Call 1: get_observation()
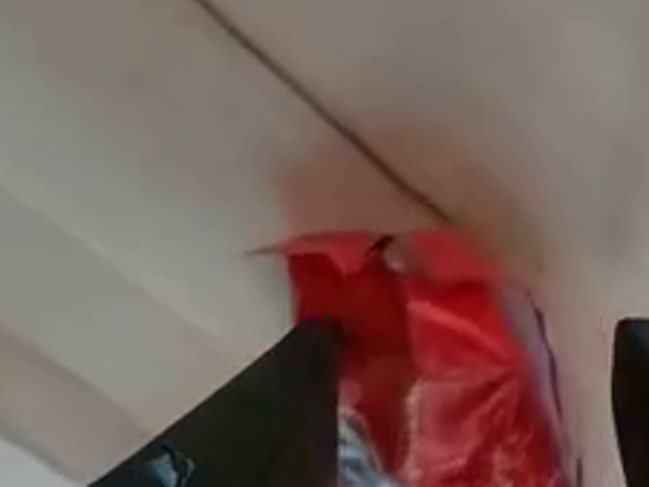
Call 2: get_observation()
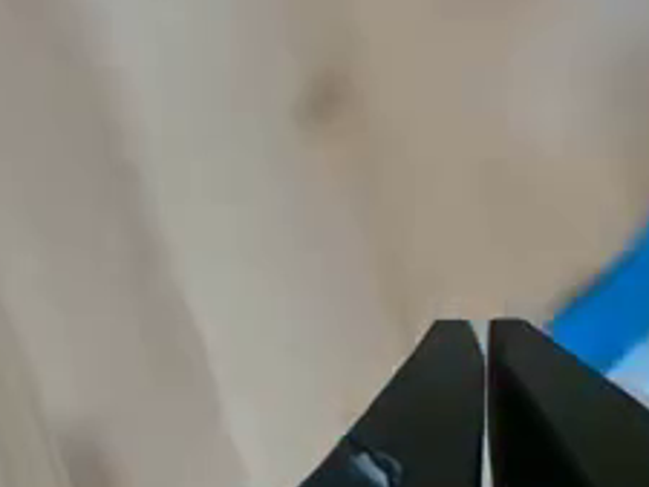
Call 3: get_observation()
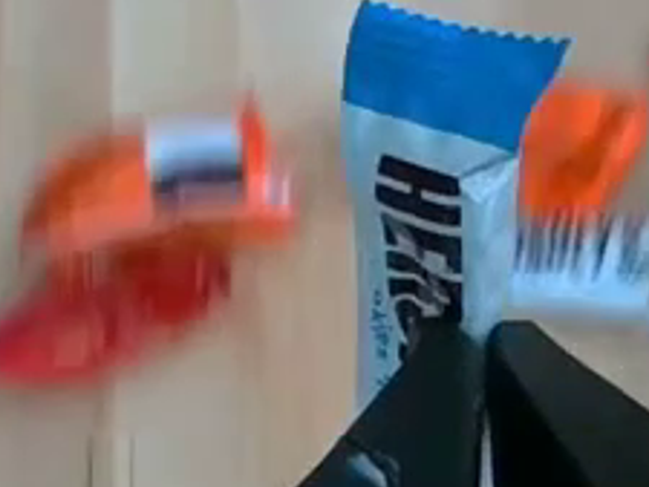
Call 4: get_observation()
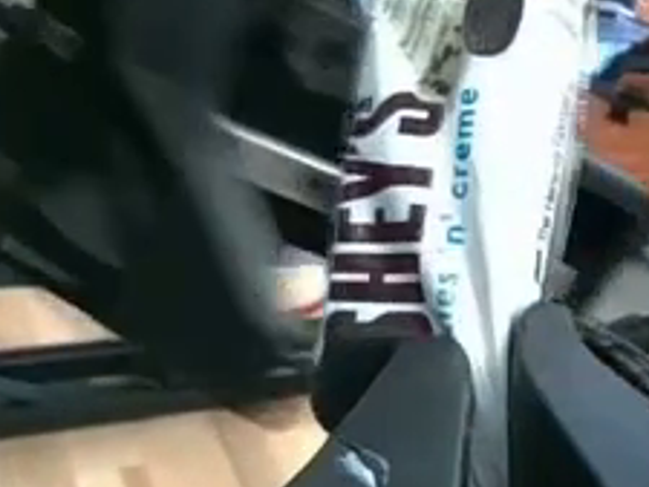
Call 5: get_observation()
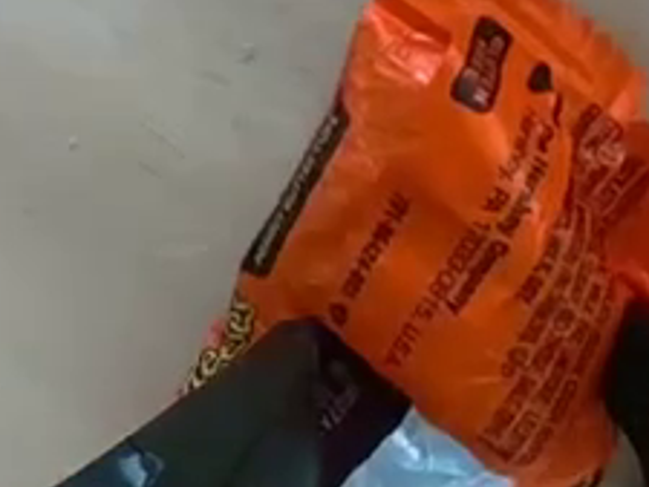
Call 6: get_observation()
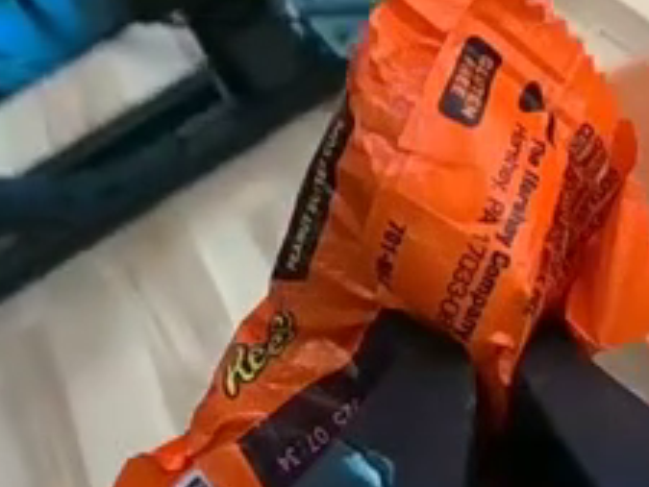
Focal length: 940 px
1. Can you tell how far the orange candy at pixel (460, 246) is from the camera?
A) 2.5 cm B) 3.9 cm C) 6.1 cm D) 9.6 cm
D
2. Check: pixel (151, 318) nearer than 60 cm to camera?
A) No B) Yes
B
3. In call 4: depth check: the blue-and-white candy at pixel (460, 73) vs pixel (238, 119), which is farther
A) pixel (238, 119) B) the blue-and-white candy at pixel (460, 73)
A
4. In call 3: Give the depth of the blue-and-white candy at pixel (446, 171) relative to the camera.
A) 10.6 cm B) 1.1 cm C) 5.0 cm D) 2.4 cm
A
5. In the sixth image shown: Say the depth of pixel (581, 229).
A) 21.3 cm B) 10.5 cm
B
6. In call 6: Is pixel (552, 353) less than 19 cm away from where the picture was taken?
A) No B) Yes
B
